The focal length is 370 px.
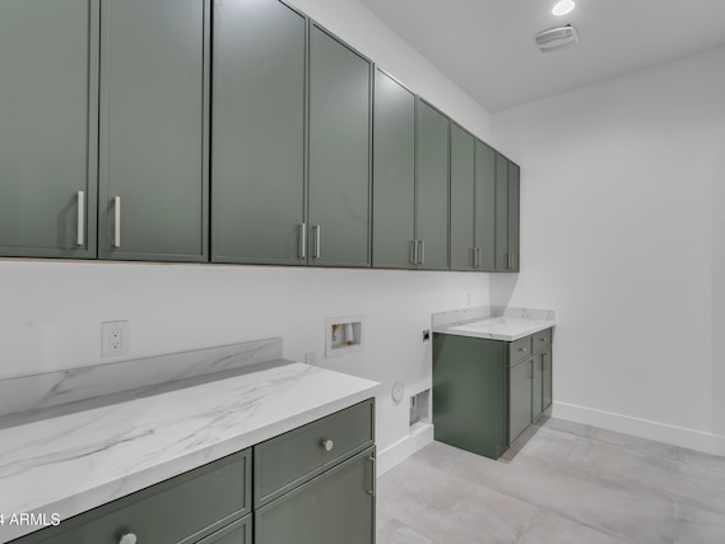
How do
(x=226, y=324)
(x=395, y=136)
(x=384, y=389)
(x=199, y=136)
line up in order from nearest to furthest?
1. (x=199, y=136)
2. (x=226, y=324)
3. (x=395, y=136)
4. (x=384, y=389)

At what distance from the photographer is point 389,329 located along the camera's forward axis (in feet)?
8.37

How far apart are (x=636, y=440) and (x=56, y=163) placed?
3.93 metres

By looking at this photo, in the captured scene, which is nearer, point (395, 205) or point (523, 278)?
point (395, 205)

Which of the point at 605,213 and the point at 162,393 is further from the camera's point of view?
the point at 605,213

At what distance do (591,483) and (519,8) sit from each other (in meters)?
3.04

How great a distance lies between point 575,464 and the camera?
2534 millimetres

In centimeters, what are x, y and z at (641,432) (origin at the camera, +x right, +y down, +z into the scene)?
(229, 132, 296)

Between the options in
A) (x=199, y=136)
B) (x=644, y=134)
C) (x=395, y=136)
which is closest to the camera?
(x=199, y=136)

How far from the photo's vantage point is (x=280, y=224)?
146 cm

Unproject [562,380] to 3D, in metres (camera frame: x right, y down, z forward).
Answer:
(1.87, 1.01, 3.39)

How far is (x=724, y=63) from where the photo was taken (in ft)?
8.74

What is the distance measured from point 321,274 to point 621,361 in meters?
2.75

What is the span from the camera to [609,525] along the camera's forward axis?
6.30 ft

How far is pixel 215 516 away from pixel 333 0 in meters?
2.52

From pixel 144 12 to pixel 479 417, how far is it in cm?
285

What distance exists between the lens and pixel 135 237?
3.61 ft

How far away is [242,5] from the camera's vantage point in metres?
1.34

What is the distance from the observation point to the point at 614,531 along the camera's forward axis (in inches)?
73.7

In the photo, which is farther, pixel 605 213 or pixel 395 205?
pixel 605 213

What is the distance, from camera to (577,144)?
332cm

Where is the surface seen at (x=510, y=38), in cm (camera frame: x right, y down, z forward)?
(106, -167, 262)

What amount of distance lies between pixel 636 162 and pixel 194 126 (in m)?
3.40
